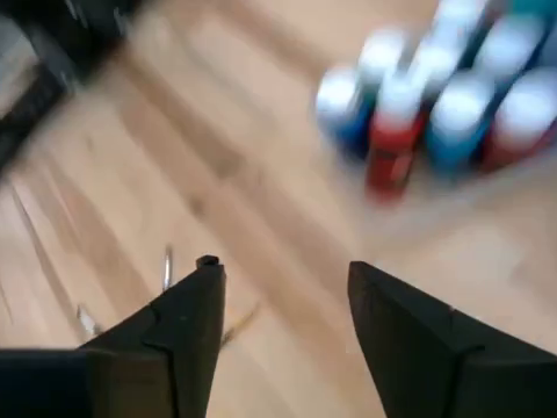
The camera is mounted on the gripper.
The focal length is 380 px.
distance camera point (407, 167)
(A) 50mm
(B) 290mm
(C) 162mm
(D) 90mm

(B)

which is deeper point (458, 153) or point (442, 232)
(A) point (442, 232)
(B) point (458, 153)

(A)

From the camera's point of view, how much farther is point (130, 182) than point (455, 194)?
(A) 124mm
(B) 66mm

(A)

